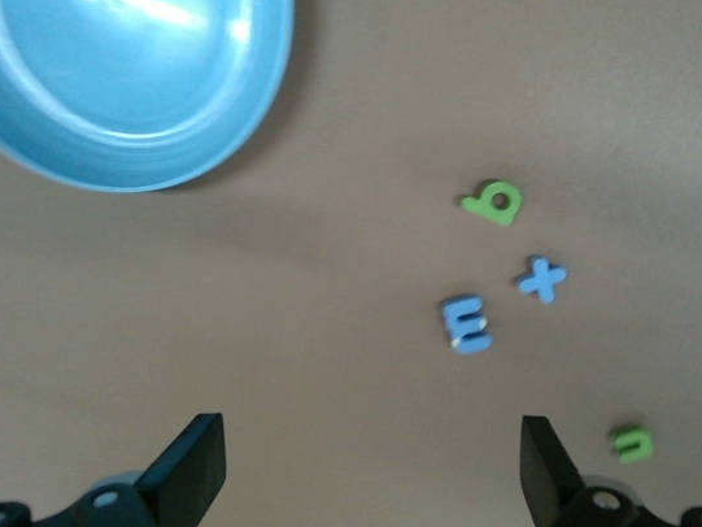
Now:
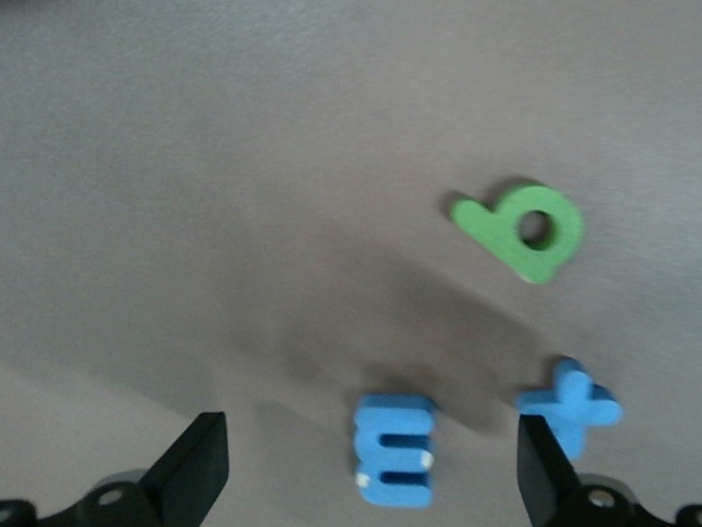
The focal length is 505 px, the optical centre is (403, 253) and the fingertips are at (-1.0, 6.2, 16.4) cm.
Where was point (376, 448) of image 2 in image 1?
[457, 325]
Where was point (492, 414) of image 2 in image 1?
[507, 292]
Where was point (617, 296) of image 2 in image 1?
[547, 220]
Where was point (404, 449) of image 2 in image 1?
[470, 321]
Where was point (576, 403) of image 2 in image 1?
[544, 274]
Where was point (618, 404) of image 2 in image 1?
[564, 269]
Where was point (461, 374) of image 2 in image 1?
[487, 278]
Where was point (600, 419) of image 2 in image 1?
[558, 279]
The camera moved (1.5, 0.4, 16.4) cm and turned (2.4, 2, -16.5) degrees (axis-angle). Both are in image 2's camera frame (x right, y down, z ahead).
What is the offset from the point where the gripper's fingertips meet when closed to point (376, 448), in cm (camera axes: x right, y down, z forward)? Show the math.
In image 1: (457, 325)
Lens distortion: small
Corrected for the turn = (457, 325) rotated by (-2.4, -2, 16.5) degrees = (414, 356)
Parallax in y = 356 - 448 = -92 px
Pixels from centre = 356 - 253 = 103 px
Depth = (focal length × move down - pixels from centre × move ahead) / parallax = (505 × 0.4 - 103 × 16.4) / (-92) = (202 - 1689.2) / (-92) = -1487.2 / (-92) = 16.2 cm
Right of the camera = (x - centre x) × depth / focal length = (376 - 403) × 16.2 / 505 = -0.9 cm
Down from the camera = (y - centre y) × depth / focal length = (448 - 253) × 16.2 / 505 = 6.3 cm
From the fingertips = (right, down, depth) - fingertips = (-0.9, 6.3, 16.2) - (-1.0, 6.2, 16.4) = (0.1, 0.1, -0.2) cm
Would the fingertips close on that exact spot? yes
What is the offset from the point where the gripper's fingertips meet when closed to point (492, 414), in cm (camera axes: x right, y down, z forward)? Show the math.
In image 1: (507, 292)
Lens distortion: small
Corrected for the turn = (507, 292) rotated by (-2.4, -2, 16.5) degrees = (471, 338)
Parallax in y = 338 - 414 = -76 px
Pixels from centre = 338 - 253 = 85 px
Depth = (focal length × move down - pixels from centre × move ahead) / parallax = (505 × 0.4 - 85 × 16.4) / (-76) = (202 - 1394) / (-76) = -1192 / (-76) = 15.7 cm
Right of the camera = (x - centre x) × depth / focal length = (492 - 403) × 15.7 / 505 = 2.8 cm
Down from the camera = (y - centre y) × depth / focal length = (414 - 253) × 15.7 / 505 = 5.0 cm
From the fingertips = (right, down, depth) - fingertips = (2.8, 5.0, 15.7) - (-1.0, 6.2, 16.4) = (3.8, -1.2, -0.7) cm
Would the fingertips close on that exact spot? maybe
